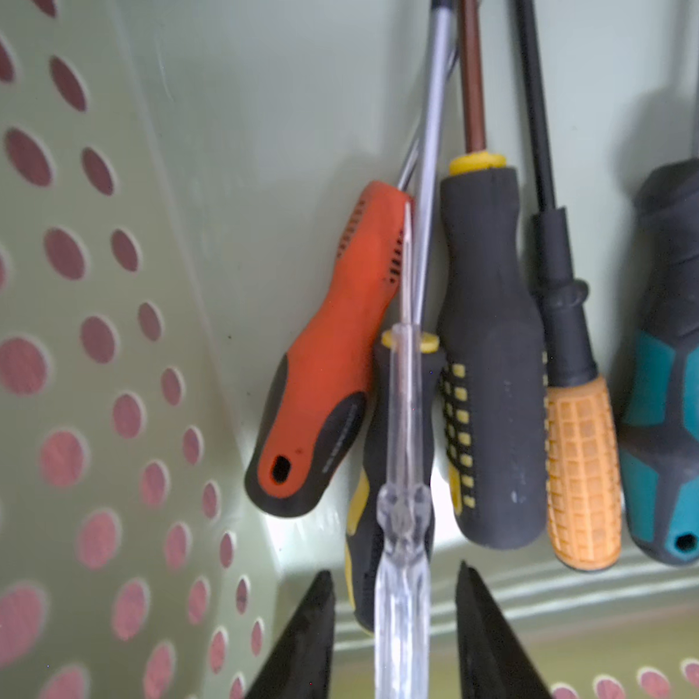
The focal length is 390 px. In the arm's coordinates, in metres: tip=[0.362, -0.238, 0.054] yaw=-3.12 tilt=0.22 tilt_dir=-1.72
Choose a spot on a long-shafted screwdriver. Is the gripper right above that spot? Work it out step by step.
Long-shafted screwdriver: pixel (491, 328)
Going straight down, the gripper lands at: (401, 575)
Error right in the picture ~ 0.023 m
Error up in the picture ~ 0.055 m
Picture right, in the arm's axes = (cos(yaw), sin(yaw)) = (cos(-3.12), sin(-3.12)) = (-1.000, -0.022)
Picture up, in the arm's axes = (-sin(yaw), cos(yaw)) = (0.022, -1.000)
Move = error right * picture right + error up * picture up = 0.023 * (-1.000, -0.022) + 0.055 * (0.022, -1.000) = (-0.022, -0.056) m
Target = tip + move = (0.362, -0.238) + (-0.022, -0.056) = (0.340, -0.294) m
Length of the move = sqrt((-0.022)**2 + (-0.056)**2) = 0.060 m
Lined up (within 0.02 m)? 0.060 >= 0.02, so no
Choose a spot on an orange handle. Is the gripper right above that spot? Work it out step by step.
Orange handle: pixel (324, 374)
Going straight down, the gripper lands at: (401, 575)
Error right in the picture ~ -0.018 m
Error up in the picture ~ 0.043 m
Picture right, in the arm's axes = (cos(yaw), sin(yaw)) = (cos(-3.12), sin(-3.12)) = (-1.000, -0.022)
Picture up, in the arm's axes = (-sin(yaw), cos(yaw)) = (0.022, -1.000)
Move = error right * picture right + error up * picture up = -0.018 * (-1.000, -0.022) + 0.043 * (0.022, -1.000) = (0.019, -0.043) m
Target = tip + move = (0.362, -0.238) + (0.019, -0.043) = (0.381, -0.281) m
Length of the move = sqrt(0.019**2 + (-0.043)**2) = 0.047 m
Lined up (within 0.02 m)? 0.047 >= 0.02, so no
